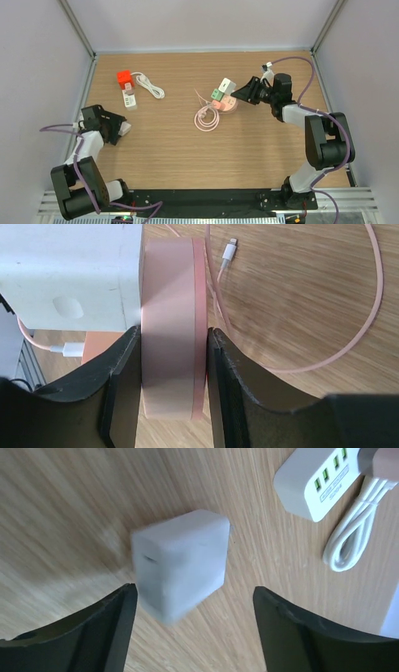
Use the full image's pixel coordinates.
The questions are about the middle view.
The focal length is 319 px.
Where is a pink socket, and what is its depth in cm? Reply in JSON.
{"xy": [173, 279], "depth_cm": 13.3}
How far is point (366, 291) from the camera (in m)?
0.198
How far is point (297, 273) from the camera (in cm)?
23.8
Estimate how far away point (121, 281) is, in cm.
11.8
